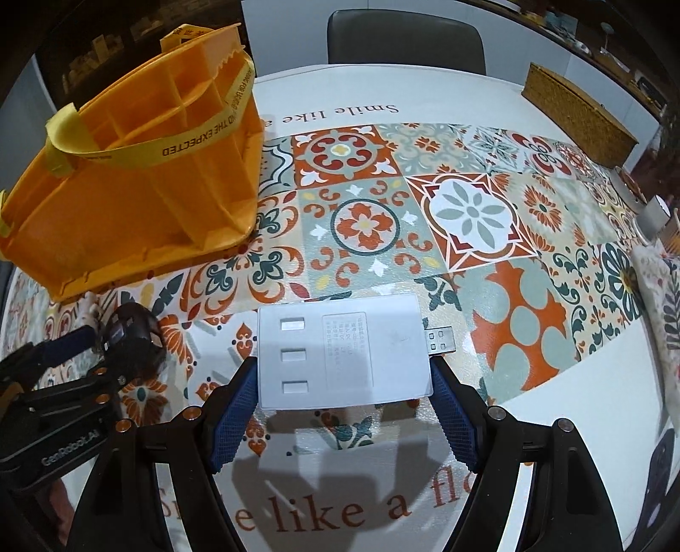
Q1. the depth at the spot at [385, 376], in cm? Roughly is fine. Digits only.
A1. 10

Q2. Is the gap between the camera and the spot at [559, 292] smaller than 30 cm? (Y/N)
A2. Y

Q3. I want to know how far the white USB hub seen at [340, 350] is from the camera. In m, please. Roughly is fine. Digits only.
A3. 0.11

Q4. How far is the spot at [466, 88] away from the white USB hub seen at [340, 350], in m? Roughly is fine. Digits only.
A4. 0.51

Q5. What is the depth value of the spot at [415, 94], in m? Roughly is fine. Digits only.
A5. 0.30

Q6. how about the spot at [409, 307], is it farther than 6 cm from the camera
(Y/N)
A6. Y

